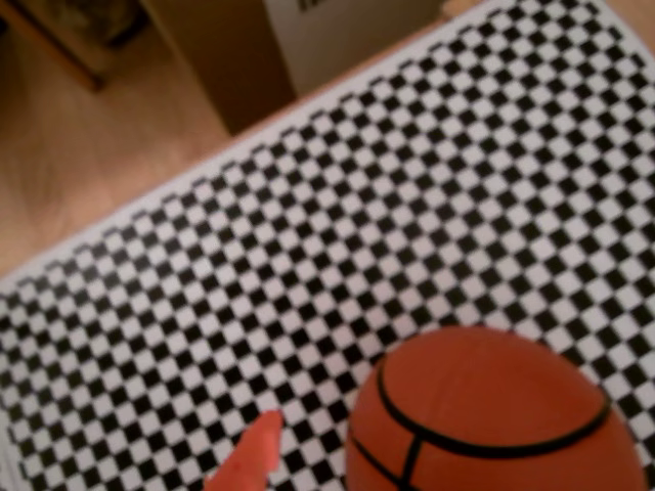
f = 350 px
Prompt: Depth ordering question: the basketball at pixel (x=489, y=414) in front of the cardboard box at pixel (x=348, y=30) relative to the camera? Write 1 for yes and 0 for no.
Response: 1

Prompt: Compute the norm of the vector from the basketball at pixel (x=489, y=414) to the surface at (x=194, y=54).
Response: around 28.9cm

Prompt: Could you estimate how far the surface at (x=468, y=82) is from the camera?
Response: around 13.2cm

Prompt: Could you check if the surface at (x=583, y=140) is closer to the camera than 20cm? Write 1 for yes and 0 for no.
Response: 1

